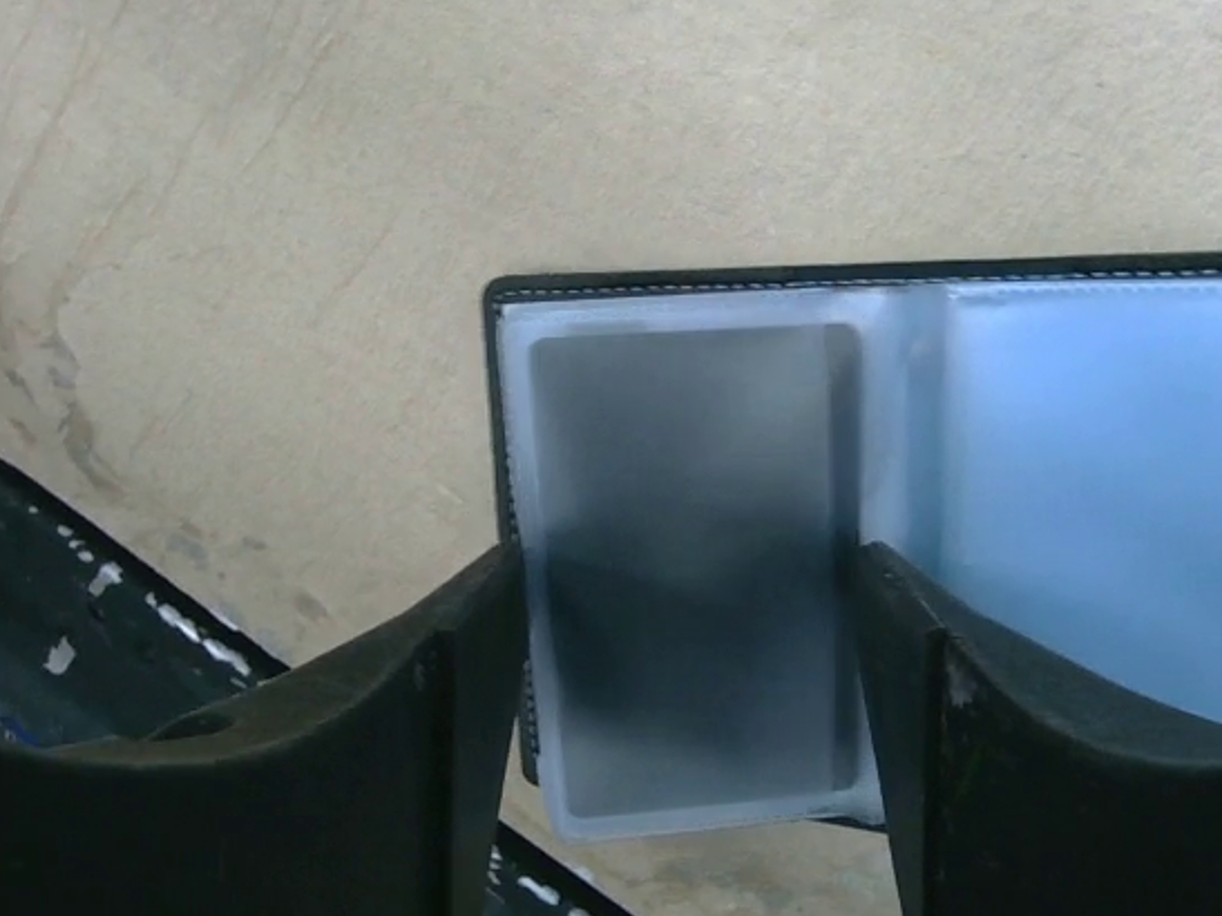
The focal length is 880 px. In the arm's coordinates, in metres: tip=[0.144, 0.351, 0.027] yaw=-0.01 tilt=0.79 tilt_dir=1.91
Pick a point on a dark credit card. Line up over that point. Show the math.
Dark credit card: pixel (689, 570)
Going straight down, the gripper lands at: (691, 563)
Gap right in the image: about 0.000 m
Gap up in the image: about -0.002 m
Image right, in the arm's axes = (cos(yaw), sin(yaw)) = (cos(-0.01), sin(-0.01)) = (1.000, -0.010)
Image up, in the arm's axes = (-sin(yaw), cos(yaw)) = (0.010, 1.000)
Move = gap right * image right + gap up * image up = 0.000 * (1.000, -0.010) + (-0.002) * (0.010, 1.000) = (0.000, -0.002) m
Goal = tip + move = (0.144, 0.351) + (0.000, -0.002) = (0.144, 0.349) m
Distance to move = sqrt(0.000^2 + (-0.002)^2) = 0.002 m
Lined up already (within 0.02 m)? 0.002 < 0.02, so yes
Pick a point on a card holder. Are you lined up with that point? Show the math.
Card holder: pixel (1131, 479)
Going straight down, the gripper lands at: (691, 563)
Gap right in the image: about 0.069 m
Gap up in the image: about 0.017 m
Image right, in the arm's axes = (cos(yaw), sin(yaw)) = (cos(-0.01), sin(-0.01)) = (1.000, -0.010)
Image up, in the arm's axes = (-sin(yaw), cos(yaw)) = (0.010, 1.000)
Move = gap right * image right + gap up * image up = 0.069 * (1.000, -0.010) + 0.017 * (0.010, 1.000) = (0.069, 0.016) m
Goal = tip + move = (0.144, 0.351) + (0.069, 0.016) = (0.213, 0.367) m
Distance to move = sqrt(0.069^2 + 0.016^2) = 0.071 m
Lined up (within 0.02 m)? 0.071 >= 0.02, so no
